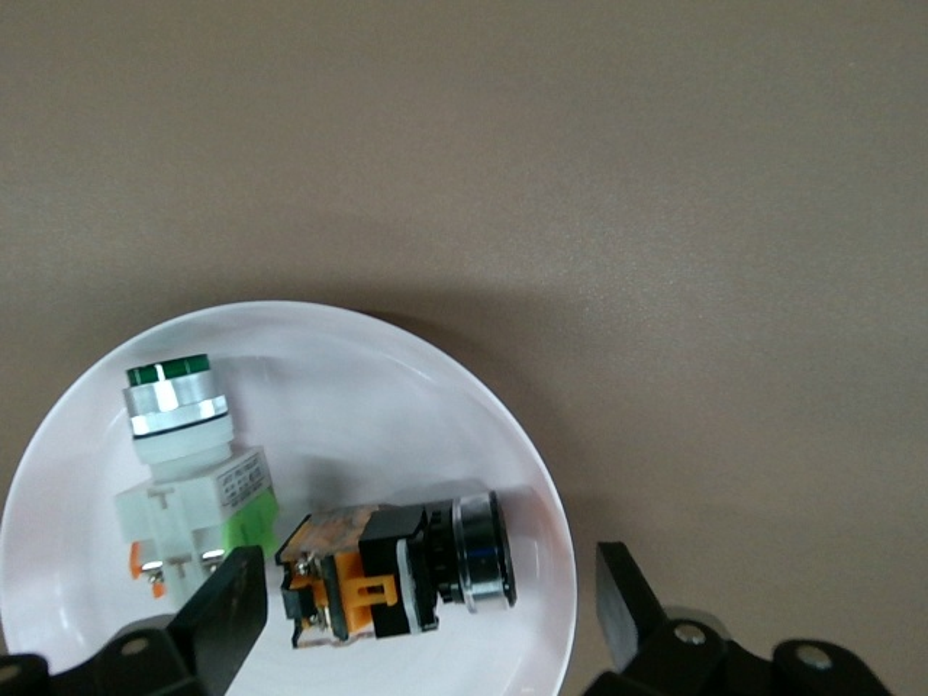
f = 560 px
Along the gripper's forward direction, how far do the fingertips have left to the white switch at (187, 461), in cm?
0.6 cm.
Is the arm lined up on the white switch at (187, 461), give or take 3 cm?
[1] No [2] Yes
[1] No
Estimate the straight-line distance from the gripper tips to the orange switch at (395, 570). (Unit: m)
0.011 m.
